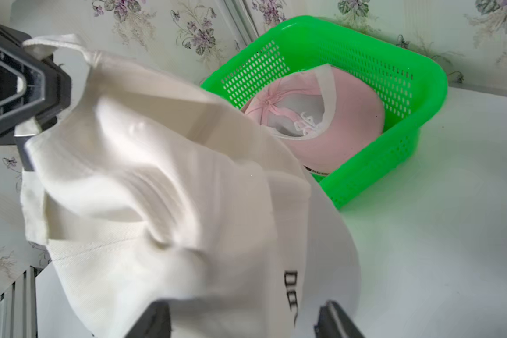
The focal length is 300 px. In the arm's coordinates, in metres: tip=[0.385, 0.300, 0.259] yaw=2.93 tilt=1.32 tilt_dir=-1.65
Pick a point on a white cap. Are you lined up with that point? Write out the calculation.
White cap: at (178, 205)
Spot straight below the gripper: below the image
Gap right in the image ≈ -0.007 m
Gap up in the image ≈ 0.022 m
Image right, in the arm's axes = (cos(yaw), sin(yaw)) = (cos(2.93), sin(2.93)) = (-0.978, 0.210)
Image up, in the arm's axes = (-sin(yaw), cos(yaw)) = (-0.210, -0.978)
Move = gap right × image right + gap up × image up = -0.007 × (-0.978, 0.210) + 0.022 × (-0.210, -0.978) = (0.002, -0.023) m
Goal = tip + move = (0.385, 0.300) + (0.002, -0.023) = (0.387, 0.277) m
Distance to move = √(0.002² + (-0.023)²) = 0.023 m
Lined up (within 0.02 m)? 0.023 ≥ 0.02, so no
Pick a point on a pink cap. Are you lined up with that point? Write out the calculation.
Pink cap: at (350, 111)
Spot straight below the gripper: below the image
Gap right in the image ≈ 0.074 m
Gap up in the image ≈ 0.323 m
Image right, in the arm's axes = (cos(yaw), sin(yaw)) = (cos(2.93), sin(2.93)) = (-0.978, 0.210)
Image up, in the arm's axes = (-sin(yaw), cos(yaw)) = (-0.210, -0.978)
Move = gap right × image right + gap up × image up = 0.074 × (-0.978, 0.210) + 0.323 × (-0.210, -0.978) = (-0.140, -0.300) m
Goal = tip + move = (0.385, 0.300) + (-0.140, -0.300) = (0.245, 0.000) m
Distance to move = √((-0.140)² + (-0.300)²) = 0.331 m
Lined up (within 0.02 m)? 0.331 ≥ 0.02, so no
